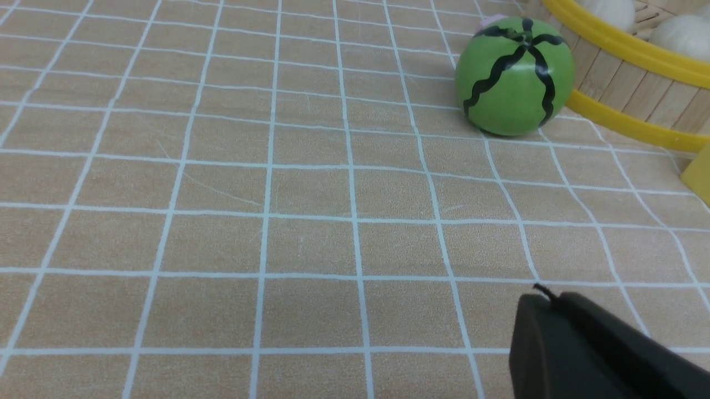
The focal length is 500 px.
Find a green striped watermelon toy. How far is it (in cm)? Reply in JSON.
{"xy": [515, 76], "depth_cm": 30.1}
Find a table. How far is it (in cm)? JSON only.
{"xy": [277, 232], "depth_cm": 25.9}
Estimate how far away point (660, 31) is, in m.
0.40
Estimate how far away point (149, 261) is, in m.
0.24
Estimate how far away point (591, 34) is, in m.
0.36
